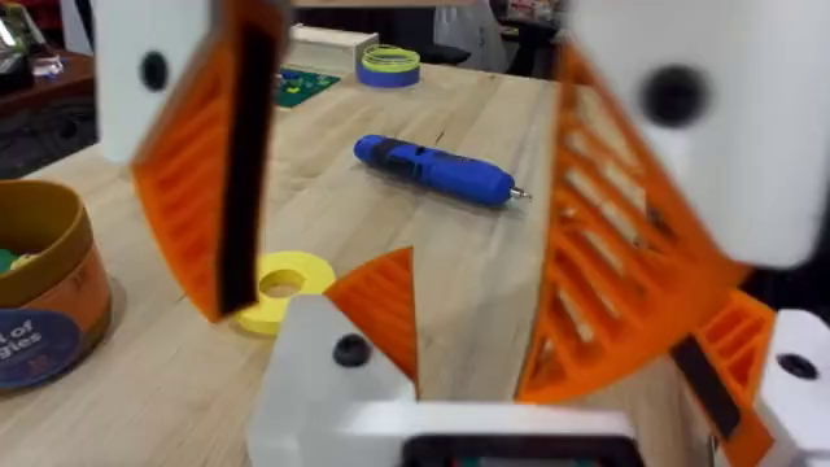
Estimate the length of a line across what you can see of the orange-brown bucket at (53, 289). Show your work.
True size ≈ 14.4 cm
Edges: (55, 184), (55, 375)
Size in pixels = 375 - 184 = 191 px
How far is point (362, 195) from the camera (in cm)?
55.1
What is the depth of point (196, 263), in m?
0.151
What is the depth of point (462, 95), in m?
0.837
